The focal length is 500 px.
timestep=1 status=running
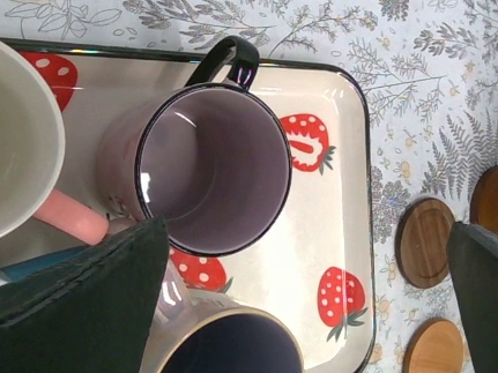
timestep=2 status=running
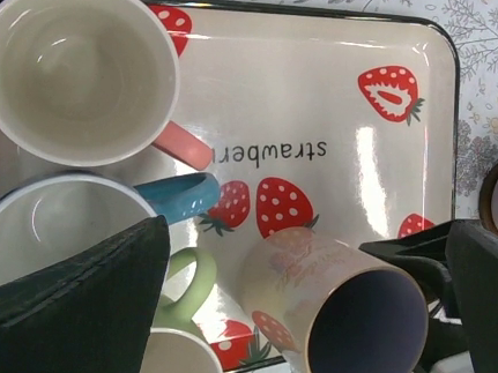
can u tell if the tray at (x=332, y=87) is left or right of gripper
right

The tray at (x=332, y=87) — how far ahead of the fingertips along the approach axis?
220 millimeters

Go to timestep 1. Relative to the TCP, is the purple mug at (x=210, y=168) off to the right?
nope

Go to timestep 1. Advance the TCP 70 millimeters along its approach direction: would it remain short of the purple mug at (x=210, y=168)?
yep

